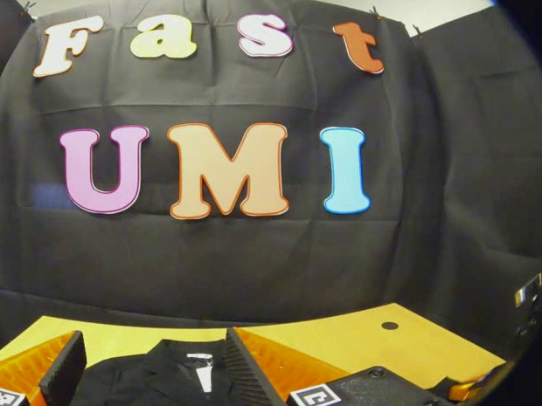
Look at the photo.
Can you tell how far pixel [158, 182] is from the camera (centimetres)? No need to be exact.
71

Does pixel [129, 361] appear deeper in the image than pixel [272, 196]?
No.

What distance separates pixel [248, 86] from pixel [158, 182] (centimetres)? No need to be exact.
42

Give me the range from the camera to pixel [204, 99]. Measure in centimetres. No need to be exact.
74

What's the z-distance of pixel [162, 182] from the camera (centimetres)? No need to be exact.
71

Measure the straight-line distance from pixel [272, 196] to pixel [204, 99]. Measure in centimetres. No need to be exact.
37

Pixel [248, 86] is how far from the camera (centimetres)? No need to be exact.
76

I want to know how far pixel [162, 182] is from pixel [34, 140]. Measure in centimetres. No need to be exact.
49

